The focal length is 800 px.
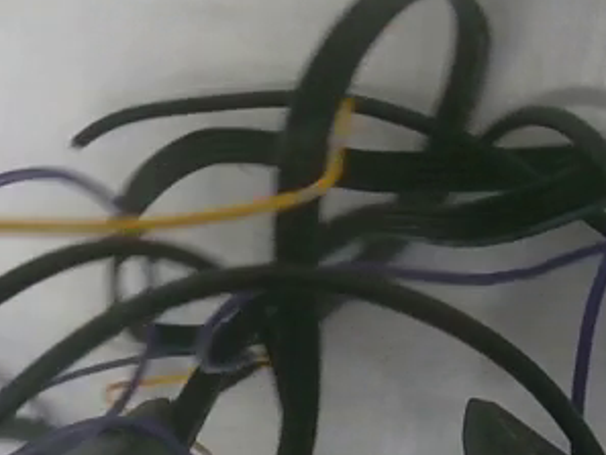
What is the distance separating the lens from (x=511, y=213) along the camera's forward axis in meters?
0.144

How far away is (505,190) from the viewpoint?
0.144 metres

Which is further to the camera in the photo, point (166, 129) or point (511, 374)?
point (166, 129)

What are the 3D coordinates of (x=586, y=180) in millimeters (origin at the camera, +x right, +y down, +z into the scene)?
(49, -8, 138)

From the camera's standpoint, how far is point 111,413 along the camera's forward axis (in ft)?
0.644

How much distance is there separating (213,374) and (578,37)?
0.323 feet

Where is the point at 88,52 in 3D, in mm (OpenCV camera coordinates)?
(-47, -39, 184)

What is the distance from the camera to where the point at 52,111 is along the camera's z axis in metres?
0.192

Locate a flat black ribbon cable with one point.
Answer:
(300, 245)

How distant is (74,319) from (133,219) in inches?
1.36

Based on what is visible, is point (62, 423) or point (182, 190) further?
point (62, 423)

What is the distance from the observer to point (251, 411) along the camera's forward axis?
0.184 m

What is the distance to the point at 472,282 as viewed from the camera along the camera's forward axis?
0.155m

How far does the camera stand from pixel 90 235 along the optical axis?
0.195 metres

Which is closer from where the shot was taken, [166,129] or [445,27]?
[445,27]

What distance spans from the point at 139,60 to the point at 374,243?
6.6 cm

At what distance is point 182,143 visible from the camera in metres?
0.176

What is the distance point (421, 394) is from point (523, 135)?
0.057 meters
